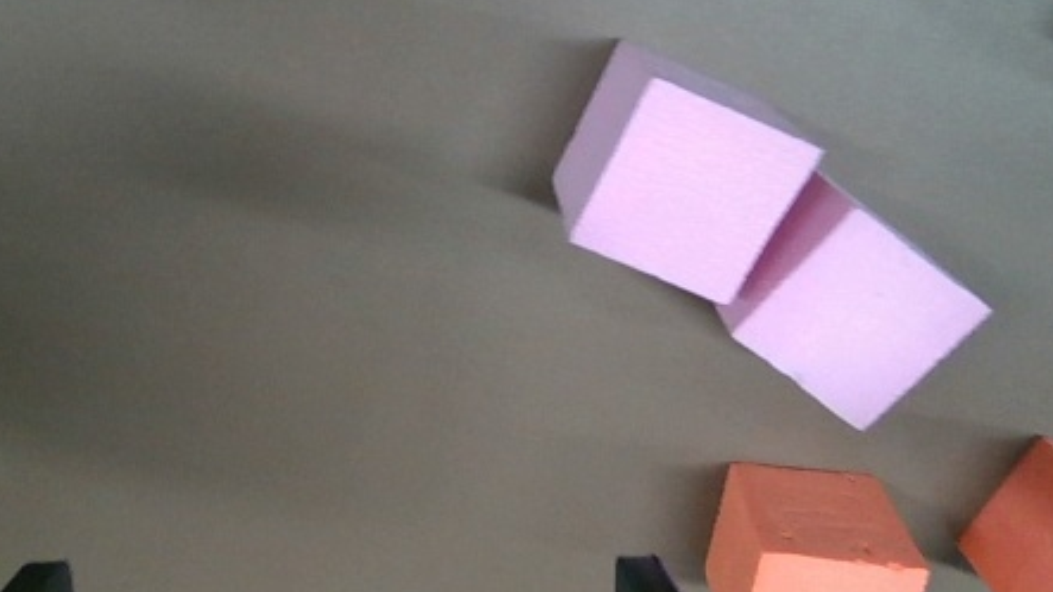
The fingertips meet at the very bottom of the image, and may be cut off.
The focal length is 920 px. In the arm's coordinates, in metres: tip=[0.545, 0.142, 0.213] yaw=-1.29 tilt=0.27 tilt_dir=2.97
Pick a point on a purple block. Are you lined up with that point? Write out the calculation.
Purple block: at (847, 310)
Going straight down, the gripper lands at: (437, 197)
Error right in the image ≈ 0.141 m
Error up in the image ≈ -0.018 m
Image right, in the arm's axes = (cos(yaw), sin(yaw)) = (cos(-1.29), sin(-1.29)) = (0.277, -0.961)
Image up, in the arm's axes = (-sin(yaw), cos(yaw)) = (0.961, 0.277)
Move = error right * image right + error up * image up = 0.141 * (0.277, -0.961) + (-0.018) * (0.961, 0.277) = (0.022, -0.140) m
Target = tip + move = (0.545, 0.142) + (0.022, -0.140) = (0.567, 0.002) m
Length of the move = sqrt(0.022^2 + (-0.140)^2) = 0.142 m
Lined up (within 0.02 m)? 0.142 >= 0.02, so no
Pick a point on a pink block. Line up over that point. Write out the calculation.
Pink block: at (678, 174)
Going straight down, the gripper lands at: (437, 197)
Error right in the image ≈ 0.080 m
Error up in the image ≈ 0.030 m
Image right, in the arm's axes = (cos(yaw), sin(yaw)) = (cos(-1.29), sin(-1.29)) = (0.277, -0.961)
Image up, in the arm's axes = (-sin(yaw), cos(yaw)) = (0.961, 0.277)
Move = error right * image right + error up * image up = 0.080 * (0.277, -0.961) + 0.030 * (0.961, 0.277) = (0.051, -0.069) m
Target = tip + move = (0.545, 0.142) + (0.051, -0.069) = (0.596, 0.073) m
Length of the move = sqrt(0.051^2 + (-0.069)^2) = 0.086 m
Lined up before moving (within 0.02 m)? 0.086 >= 0.02, so no
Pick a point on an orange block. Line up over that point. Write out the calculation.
Orange block: at (816, 564)
Going straight down, the gripper lands at: (437, 197)
Error right in the image ≈ 0.147 m
Error up in the image ≈ -0.123 m
Image right, in the arm's axes = (cos(yaw), sin(yaw)) = (cos(-1.29), sin(-1.29)) = (0.277, -0.961)
Image up, in the arm's axes = (-sin(yaw), cos(yaw)) = (0.961, 0.277)
Move = error right * image right + error up * image up = 0.147 * (0.277, -0.961) + (-0.123) * (0.961, 0.277) = (-0.077, -0.175) m
Target = tip + move = (0.545, 0.142) + (-0.077, -0.175) = (0.468, -0.033) m
Length of the move = sqrt((-0.077)^2 + (-0.175)^2) = 0.191 m
Lined up before moving (within 0.02 m)? 0.191 >= 0.02, so no
